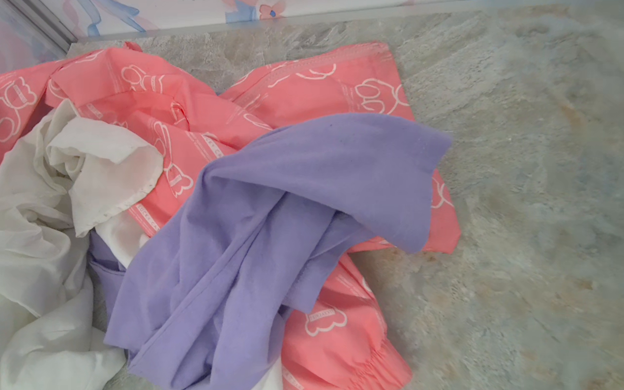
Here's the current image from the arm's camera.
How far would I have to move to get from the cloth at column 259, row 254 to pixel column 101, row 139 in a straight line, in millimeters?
~177 mm
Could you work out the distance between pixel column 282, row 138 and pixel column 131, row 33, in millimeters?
~458 mm
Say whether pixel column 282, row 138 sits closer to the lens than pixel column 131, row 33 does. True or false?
True
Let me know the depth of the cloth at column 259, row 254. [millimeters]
~211 mm
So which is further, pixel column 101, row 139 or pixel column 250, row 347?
Pixel column 101, row 139
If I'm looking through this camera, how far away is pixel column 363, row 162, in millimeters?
~239 mm
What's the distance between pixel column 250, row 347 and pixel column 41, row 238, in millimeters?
~214 mm
